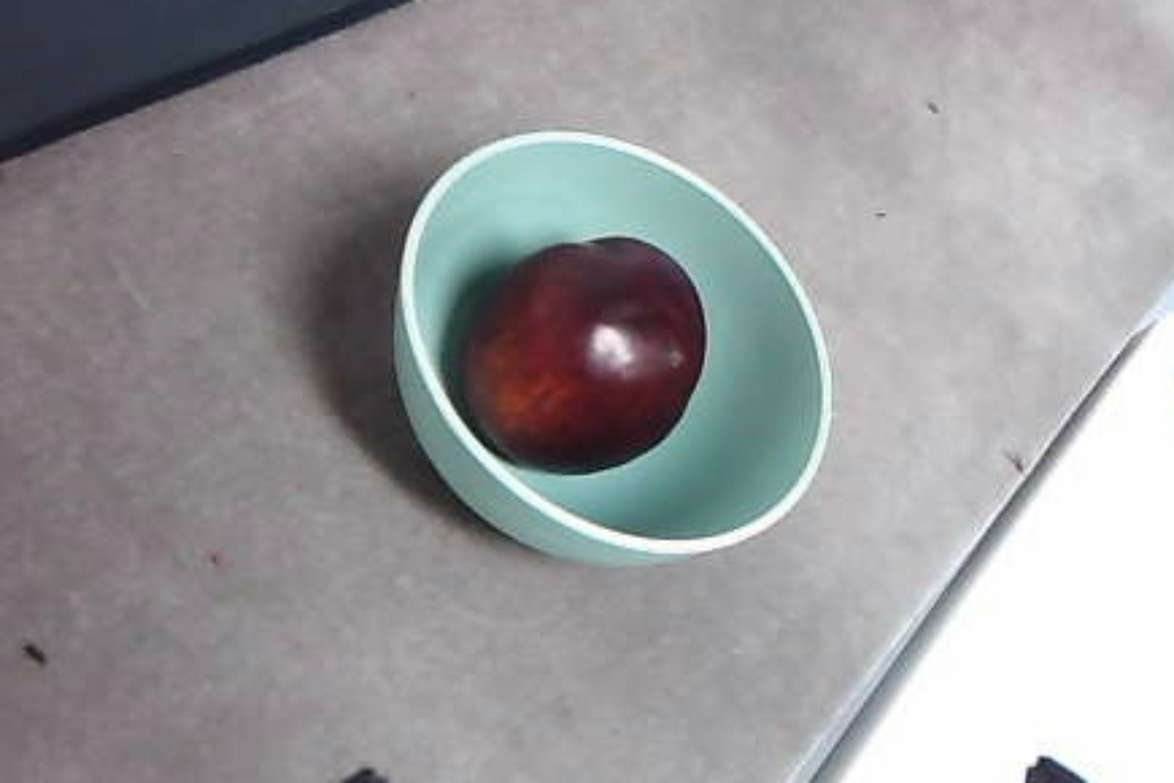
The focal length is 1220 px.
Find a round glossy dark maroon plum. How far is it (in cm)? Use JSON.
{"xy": [587, 341], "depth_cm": 30.4}
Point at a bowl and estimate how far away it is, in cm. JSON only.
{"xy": [735, 463], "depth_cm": 34.5}
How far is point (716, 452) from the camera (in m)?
0.350
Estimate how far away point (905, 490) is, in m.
0.418
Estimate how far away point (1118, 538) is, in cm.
46.3
